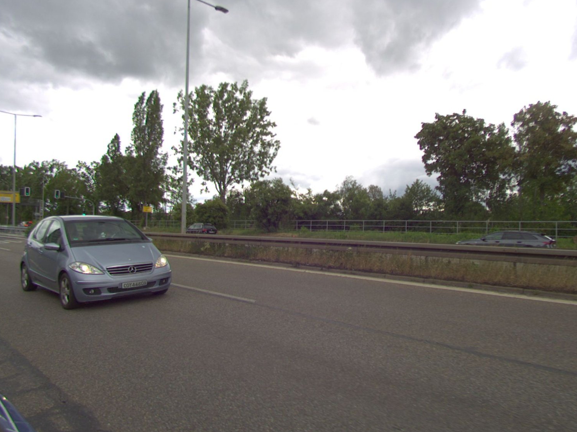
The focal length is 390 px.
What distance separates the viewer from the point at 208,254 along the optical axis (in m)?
14.5

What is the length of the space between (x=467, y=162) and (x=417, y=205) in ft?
30.8

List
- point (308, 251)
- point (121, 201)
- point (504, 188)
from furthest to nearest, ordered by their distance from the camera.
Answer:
1. point (121, 201)
2. point (504, 188)
3. point (308, 251)

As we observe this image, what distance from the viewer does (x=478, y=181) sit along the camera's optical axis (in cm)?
3667

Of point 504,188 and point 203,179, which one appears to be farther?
point 203,179

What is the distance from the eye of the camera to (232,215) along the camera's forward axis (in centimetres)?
5434

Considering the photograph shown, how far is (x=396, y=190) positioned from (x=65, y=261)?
37588 mm

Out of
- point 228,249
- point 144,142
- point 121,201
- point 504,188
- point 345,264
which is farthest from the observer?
point 121,201

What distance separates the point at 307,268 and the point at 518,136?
1020 inches

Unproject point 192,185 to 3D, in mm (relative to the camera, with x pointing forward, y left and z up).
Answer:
(48732, 11966, 3756)

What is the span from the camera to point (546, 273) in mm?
7181

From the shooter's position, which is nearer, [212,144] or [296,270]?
[296,270]

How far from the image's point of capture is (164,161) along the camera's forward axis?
59744mm

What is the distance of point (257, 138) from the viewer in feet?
165

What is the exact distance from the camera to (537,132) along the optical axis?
1108 inches

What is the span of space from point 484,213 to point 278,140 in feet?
91.6

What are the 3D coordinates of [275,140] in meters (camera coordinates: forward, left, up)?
(48.67, 1.60, 9.28)

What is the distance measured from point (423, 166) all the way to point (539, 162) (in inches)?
404

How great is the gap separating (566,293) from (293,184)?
40111 mm

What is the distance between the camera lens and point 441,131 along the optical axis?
31.5 m

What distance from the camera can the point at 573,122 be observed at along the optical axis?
26068 mm

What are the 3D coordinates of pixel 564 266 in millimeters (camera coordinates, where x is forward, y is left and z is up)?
(7032, -5207, -934)

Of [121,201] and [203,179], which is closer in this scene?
[203,179]
